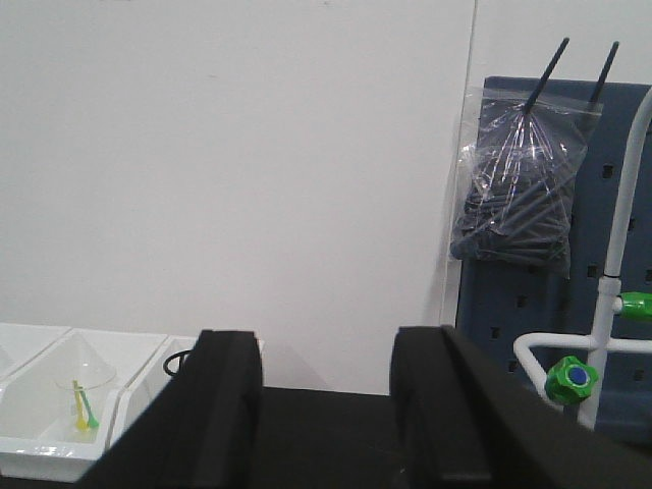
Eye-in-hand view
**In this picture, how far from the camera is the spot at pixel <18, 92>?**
0.808 m

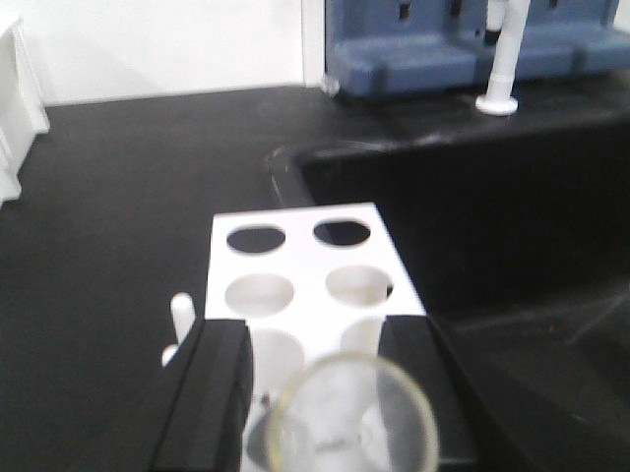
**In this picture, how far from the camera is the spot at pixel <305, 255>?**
0.182 m

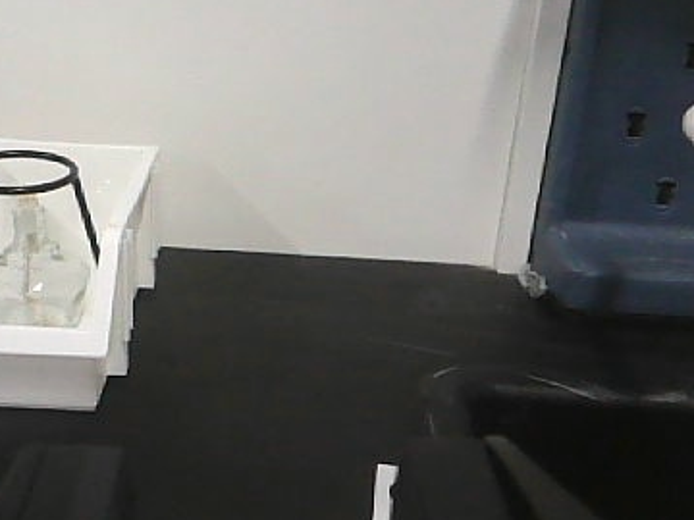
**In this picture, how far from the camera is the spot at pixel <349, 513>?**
0.526 m

